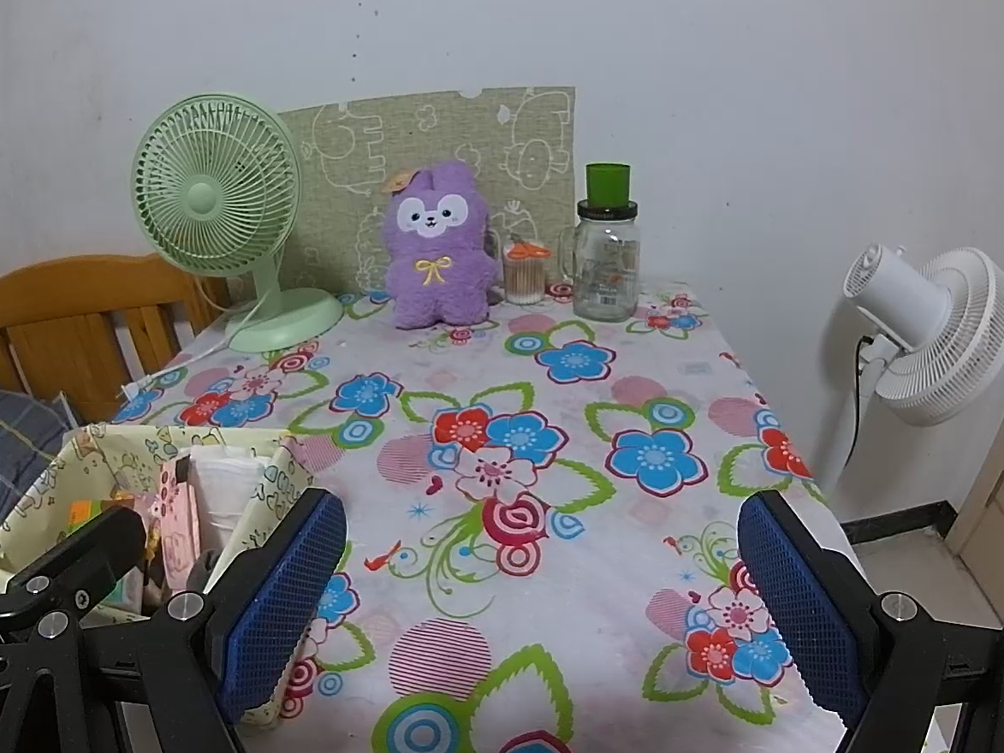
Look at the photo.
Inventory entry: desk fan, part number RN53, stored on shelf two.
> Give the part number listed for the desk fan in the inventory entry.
The part number listed for the desk fan is RN53.
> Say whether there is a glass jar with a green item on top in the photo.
Yes, a glass jar with a green item on top stands near the back of the table.
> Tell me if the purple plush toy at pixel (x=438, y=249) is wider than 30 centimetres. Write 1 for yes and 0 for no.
0
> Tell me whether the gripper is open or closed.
Wide open
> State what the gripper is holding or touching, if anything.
The gripper is not holding anything.
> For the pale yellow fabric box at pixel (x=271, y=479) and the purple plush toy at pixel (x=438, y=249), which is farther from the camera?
The purple plush toy
